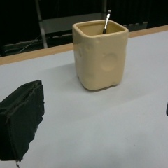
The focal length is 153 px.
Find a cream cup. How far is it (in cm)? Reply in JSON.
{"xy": [101, 53], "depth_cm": 24.7}
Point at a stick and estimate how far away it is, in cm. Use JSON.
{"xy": [106, 21], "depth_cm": 29.6}
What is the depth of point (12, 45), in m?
2.072
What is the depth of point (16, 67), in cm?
37.5
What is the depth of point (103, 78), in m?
0.282
